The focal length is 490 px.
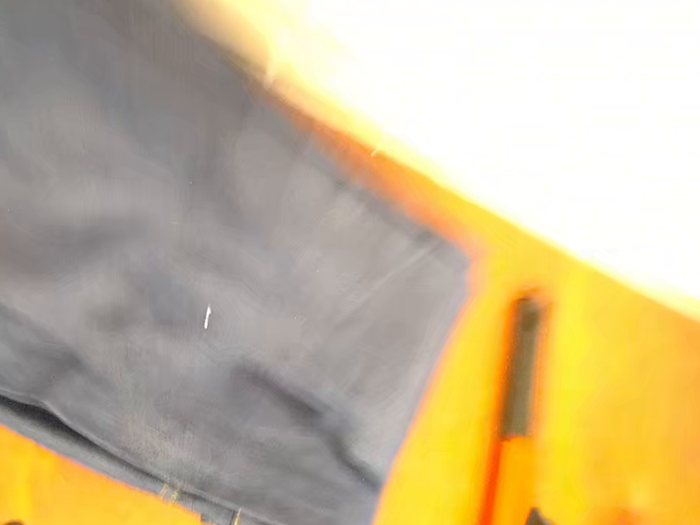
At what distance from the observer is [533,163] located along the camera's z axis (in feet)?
1.33

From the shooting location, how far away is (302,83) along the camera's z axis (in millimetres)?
370

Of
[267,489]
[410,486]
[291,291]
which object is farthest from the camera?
[410,486]

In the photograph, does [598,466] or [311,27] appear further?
[598,466]

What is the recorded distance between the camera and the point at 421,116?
380mm

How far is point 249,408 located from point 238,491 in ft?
0.14

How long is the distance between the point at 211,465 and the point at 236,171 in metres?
0.17

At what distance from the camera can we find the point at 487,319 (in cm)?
41.2

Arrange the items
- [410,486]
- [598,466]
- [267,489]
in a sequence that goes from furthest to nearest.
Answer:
[598,466] → [410,486] → [267,489]

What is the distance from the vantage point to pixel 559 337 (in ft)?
1.45

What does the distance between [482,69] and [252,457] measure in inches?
10.49

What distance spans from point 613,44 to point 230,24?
0.23 meters

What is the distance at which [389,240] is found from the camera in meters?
0.35

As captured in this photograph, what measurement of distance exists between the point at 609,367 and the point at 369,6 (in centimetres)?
34.5

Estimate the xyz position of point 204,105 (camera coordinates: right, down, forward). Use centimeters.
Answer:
(-9.7, -9.6, 31.3)

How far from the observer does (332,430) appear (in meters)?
0.30

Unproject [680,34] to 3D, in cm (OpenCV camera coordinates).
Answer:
(17.2, -11.3, 29.2)

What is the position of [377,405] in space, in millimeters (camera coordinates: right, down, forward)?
(15, 85, 320)

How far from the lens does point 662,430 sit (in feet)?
1.54

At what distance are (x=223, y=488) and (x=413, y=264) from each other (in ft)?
0.61

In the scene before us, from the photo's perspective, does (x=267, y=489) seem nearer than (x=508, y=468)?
Yes

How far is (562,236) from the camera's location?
46.8cm

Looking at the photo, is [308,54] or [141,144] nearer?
[141,144]
